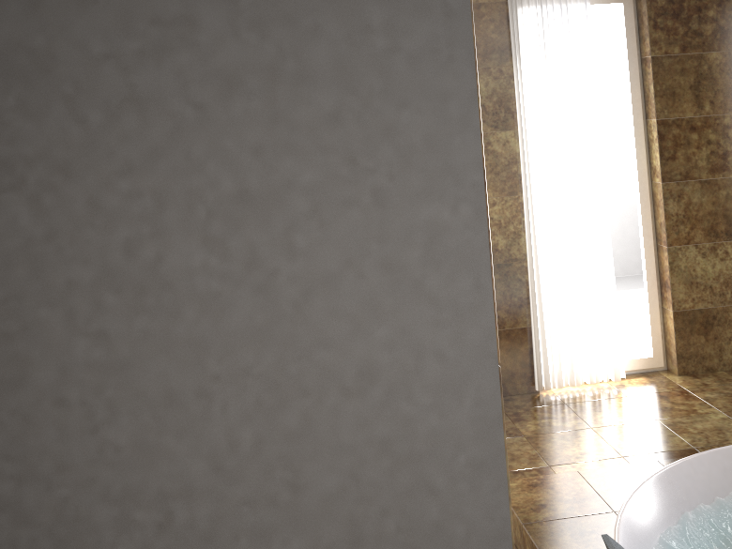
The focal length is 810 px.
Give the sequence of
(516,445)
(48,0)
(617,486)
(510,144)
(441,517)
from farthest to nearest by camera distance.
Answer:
(510,144), (516,445), (617,486), (441,517), (48,0)

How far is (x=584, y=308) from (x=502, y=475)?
4.18 meters

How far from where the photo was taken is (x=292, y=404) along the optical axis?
54 cm

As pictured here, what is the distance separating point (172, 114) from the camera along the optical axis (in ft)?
1.62

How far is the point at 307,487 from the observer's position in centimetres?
55

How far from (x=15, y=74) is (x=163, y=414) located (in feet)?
0.74

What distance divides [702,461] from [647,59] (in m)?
2.23

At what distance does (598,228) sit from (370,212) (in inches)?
167

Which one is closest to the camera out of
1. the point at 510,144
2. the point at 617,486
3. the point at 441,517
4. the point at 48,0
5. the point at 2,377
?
the point at 48,0

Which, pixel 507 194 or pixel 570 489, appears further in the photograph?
pixel 507 194

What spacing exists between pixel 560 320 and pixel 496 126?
1.10 metres

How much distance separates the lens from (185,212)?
51 cm

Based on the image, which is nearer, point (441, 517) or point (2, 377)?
point (2, 377)

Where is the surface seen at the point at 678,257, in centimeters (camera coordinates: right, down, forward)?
(174, -10, 467)

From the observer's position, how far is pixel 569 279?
4559 mm

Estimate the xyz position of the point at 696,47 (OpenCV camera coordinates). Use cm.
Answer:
(188, -126, 447)

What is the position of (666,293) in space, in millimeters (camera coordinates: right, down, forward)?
(1695, 93, 4753)

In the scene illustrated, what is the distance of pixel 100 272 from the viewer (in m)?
0.51

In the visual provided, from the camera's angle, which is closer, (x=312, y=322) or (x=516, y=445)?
(x=312, y=322)

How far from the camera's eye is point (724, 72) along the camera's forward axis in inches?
178

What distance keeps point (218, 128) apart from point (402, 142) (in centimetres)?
12

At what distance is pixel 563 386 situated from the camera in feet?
15.2

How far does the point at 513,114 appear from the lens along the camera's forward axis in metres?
4.40
